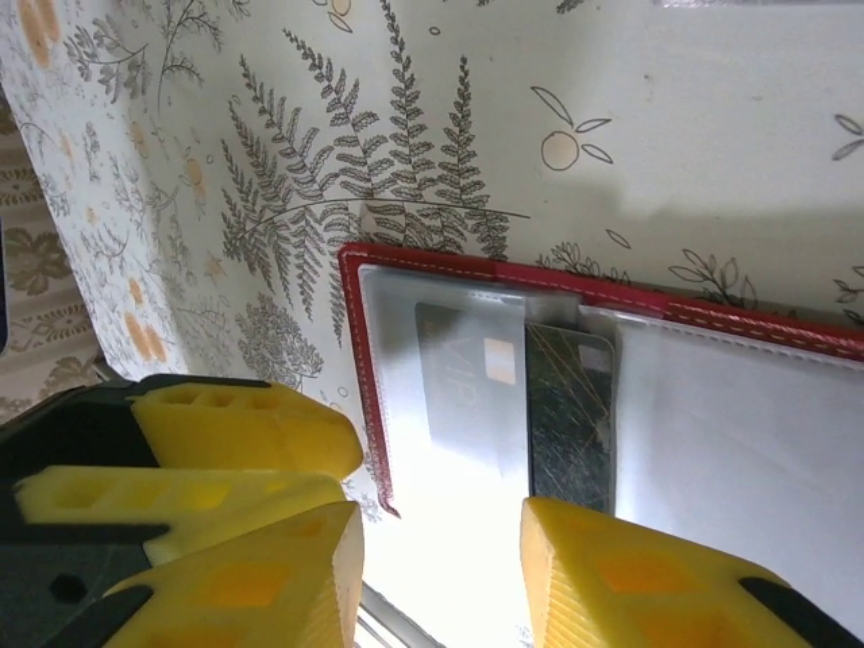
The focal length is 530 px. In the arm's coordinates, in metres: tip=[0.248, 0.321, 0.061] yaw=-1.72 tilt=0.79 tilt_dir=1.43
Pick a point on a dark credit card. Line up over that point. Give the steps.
Dark credit card: pixel (569, 363)
Going straight down, the gripper lands at: (575, 418)
Gap right in the image ≈ -0.002 m
Gap up in the image ≈ 0.014 m
Image right, in the arm's axes = (cos(yaw), sin(yaw)) = (cos(-1.72), sin(-1.72)) = (-0.149, -0.989)
Image up, in the arm's axes = (-sin(yaw), cos(yaw)) = (0.989, -0.149)
Move = gap right × image right + gap up × image up = -0.002 × (-0.149, -0.989) + 0.014 × (0.989, -0.149) = (0.014, 0.000) m
New position = tip + move = (0.248, 0.321) + (0.014, 0.000) = (0.262, 0.321) m
Length of the move = √(0.014² + 0.000²) = 0.014 m
Lined up already (within 0.02 m)? 0.014 < 0.02, so yes
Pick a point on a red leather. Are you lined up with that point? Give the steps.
Red leather: pixel (829, 340)
Going straight down, the gripper lands at: (575, 418)
Gap right in the image ≈ 0.041 m
Gap up in the image ≈ 0.032 m
Image right, in the arm's axes = (cos(yaw), sin(yaw)) = (cos(-1.72), sin(-1.72)) = (-0.149, -0.989)
Image up, in the arm's axes = (-sin(yaw), cos(yaw)) = (0.989, -0.149)
Move = gap right × image right + gap up × image up = 0.041 × (-0.149, -0.989) + 0.032 × (0.989, -0.149) = (0.026, -0.045) m
New position = tip + move = (0.248, 0.321) + (0.026, -0.045) = (0.274, 0.276) m
Length of the move = √(0.026² + (-0.045)²) = 0.052 m
Lined up (within 0.02 m)? 0.052 ≥ 0.02, so no
